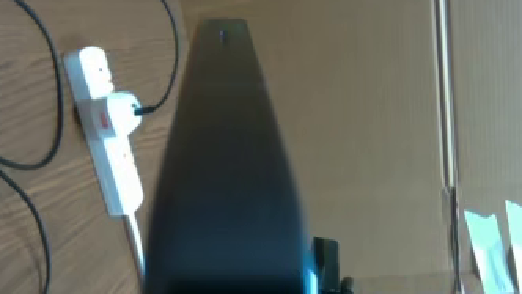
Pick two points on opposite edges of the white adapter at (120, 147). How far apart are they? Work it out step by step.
True size ≈ 20.0 cm
Endpoints: (90, 48), (138, 205)
Size in pixels = √((138 − 90)² + (205 − 48)²) = 164 px
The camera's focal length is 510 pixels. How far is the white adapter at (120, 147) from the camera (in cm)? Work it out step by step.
Depth = focal length × true size / size in pixels = 510 × 20.0 / 164 = 62.2 cm
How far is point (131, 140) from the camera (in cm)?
72.3
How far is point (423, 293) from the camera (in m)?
1.003
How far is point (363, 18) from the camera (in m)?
0.859
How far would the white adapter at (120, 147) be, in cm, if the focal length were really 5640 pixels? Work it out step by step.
Depth = focal length × true size / size in pixels = 5640 × 20.0 / 164 = 687.8 cm
